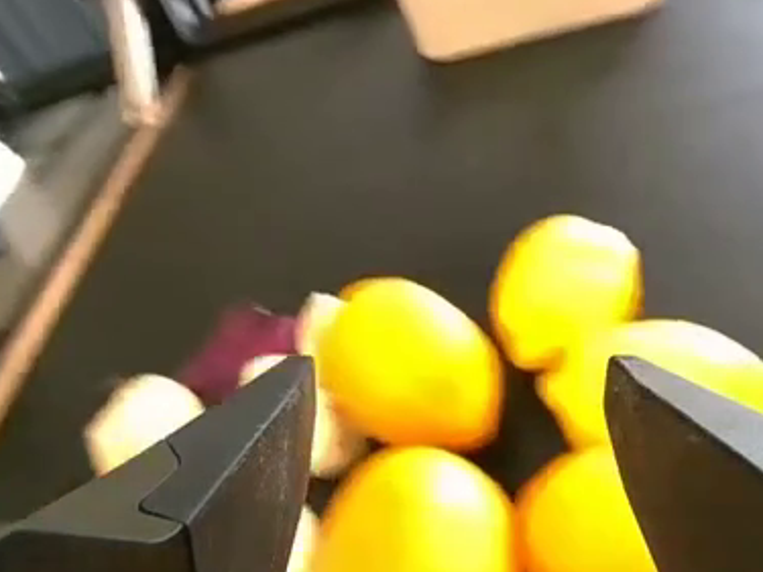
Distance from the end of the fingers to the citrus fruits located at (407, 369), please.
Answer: 12.2 centimeters.
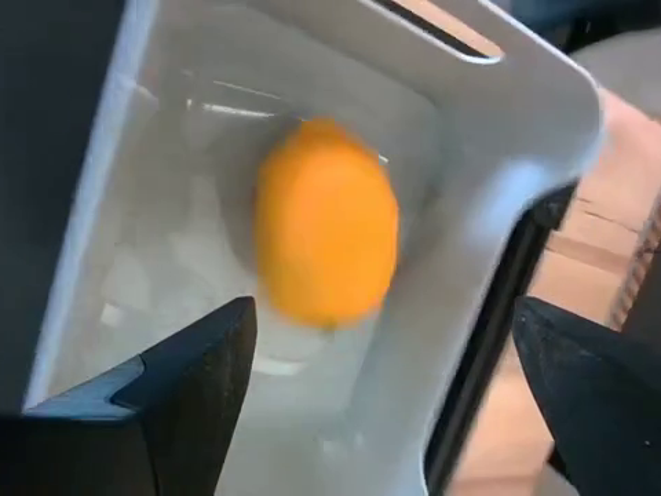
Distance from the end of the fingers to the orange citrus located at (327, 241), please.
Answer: 6.9 centimeters.
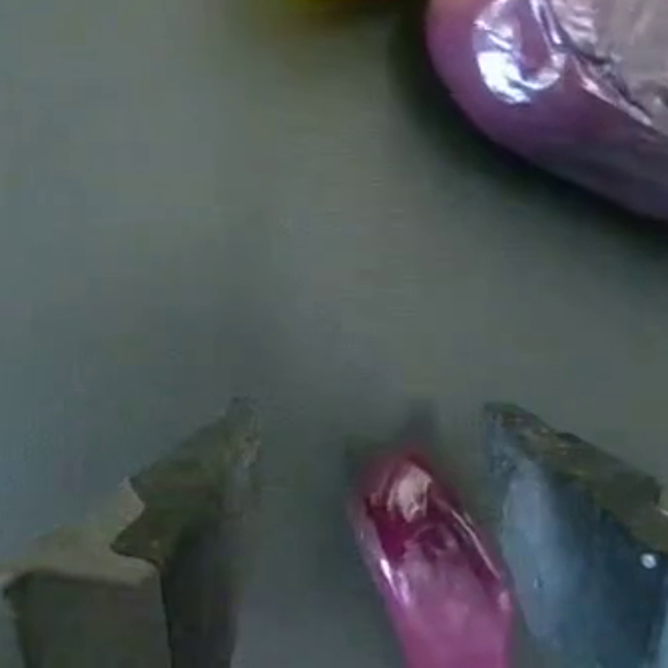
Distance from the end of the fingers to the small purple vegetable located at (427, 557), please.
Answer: 2.9 centimeters.
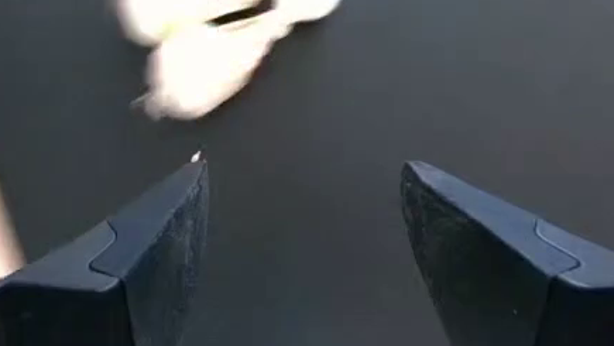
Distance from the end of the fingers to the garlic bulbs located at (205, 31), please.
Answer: 14.1 centimeters.
